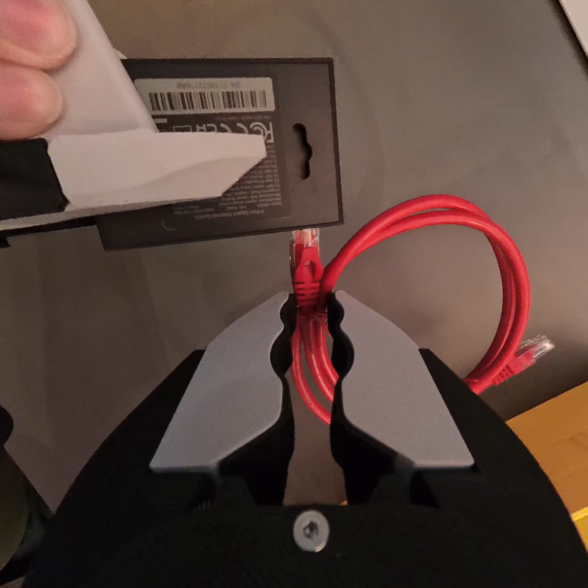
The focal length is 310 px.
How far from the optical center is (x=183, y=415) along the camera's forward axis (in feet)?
0.245

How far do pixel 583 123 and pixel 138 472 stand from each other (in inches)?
12.89

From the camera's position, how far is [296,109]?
0.105m

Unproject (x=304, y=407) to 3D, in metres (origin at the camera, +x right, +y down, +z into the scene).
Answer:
(0.011, 0.096, 0.254)

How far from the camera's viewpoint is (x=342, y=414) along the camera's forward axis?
0.072 metres

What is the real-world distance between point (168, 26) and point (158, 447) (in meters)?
0.297

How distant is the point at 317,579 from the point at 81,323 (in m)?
0.290

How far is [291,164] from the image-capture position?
0.111 m

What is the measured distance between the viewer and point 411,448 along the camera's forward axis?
0.063 metres

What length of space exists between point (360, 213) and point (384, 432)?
0.653 ft

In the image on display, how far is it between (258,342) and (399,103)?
224mm

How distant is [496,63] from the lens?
0.733 feet

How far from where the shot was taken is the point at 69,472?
0.281 meters

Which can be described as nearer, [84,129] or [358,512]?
[358,512]

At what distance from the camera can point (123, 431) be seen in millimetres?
72

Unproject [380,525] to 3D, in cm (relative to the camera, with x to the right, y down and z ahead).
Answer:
(1.4, 3.8, 4.7)

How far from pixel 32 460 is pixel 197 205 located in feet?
1.040

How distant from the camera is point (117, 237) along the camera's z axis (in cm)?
10.8

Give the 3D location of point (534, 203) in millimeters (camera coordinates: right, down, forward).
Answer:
(181, -67, 225)
